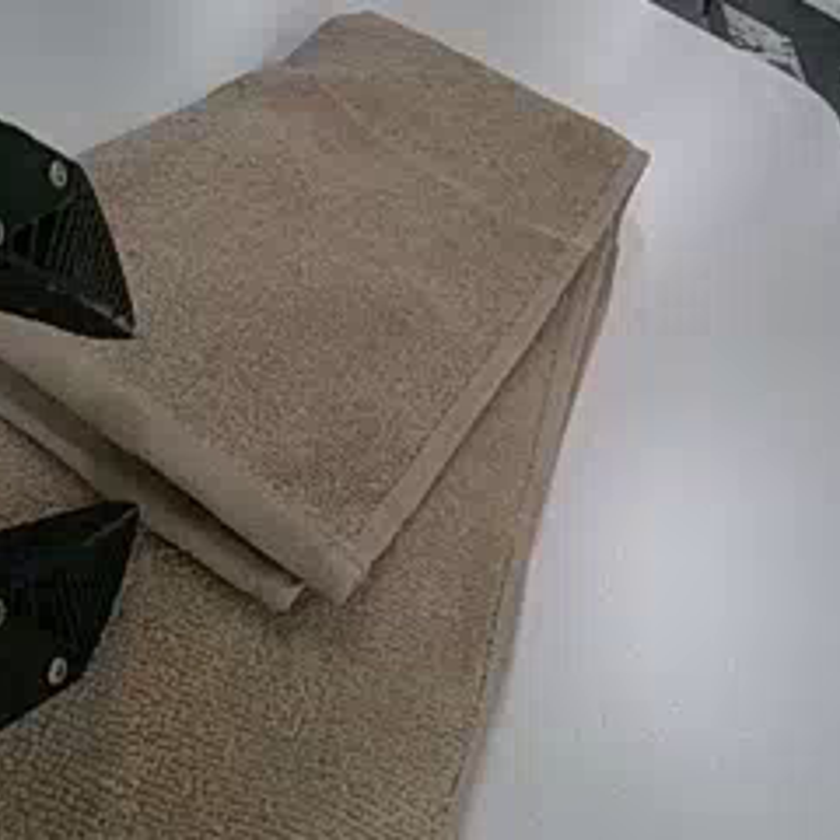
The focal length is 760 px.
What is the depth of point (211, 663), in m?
0.19
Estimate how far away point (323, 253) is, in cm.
27.6
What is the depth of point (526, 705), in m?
0.22
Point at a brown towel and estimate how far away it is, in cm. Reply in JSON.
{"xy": [365, 211], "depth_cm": 30.0}
